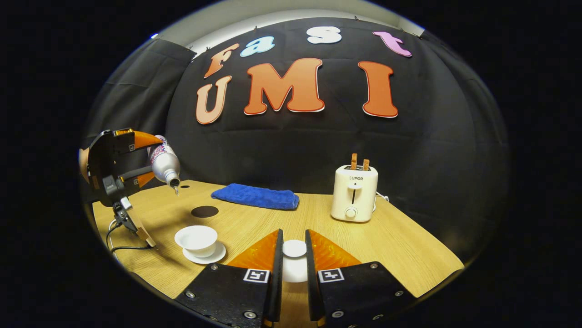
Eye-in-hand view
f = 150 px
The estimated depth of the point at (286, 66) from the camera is 51.0 cm.
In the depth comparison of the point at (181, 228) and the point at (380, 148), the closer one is the point at (181, 228).
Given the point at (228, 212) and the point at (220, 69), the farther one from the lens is the point at (220, 69).
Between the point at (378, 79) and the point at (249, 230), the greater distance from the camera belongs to the point at (378, 79).
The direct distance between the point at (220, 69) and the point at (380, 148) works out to 98.8 cm.
